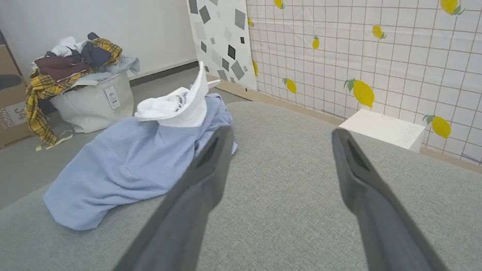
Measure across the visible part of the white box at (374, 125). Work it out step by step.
Physical size ≈ 23.2 cm
Edge pixels: (348, 118), (422, 139)
Size in pixels = sqrt((422 - 348)^2 + (139 - 118)^2) = 77 px
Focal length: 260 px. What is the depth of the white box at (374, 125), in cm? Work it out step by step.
Distance from the camera = focal length * physical size / size in pixels = 260 * 23.2 / 77 = 78.3 cm
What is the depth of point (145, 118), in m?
0.319
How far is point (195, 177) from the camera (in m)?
0.086
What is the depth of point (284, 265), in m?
0.216
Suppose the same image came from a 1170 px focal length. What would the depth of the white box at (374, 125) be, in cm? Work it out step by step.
Distance from the camera = focal length * physical size / size in pixels = 1170 * 23.2 / 77 = 352.5 cm
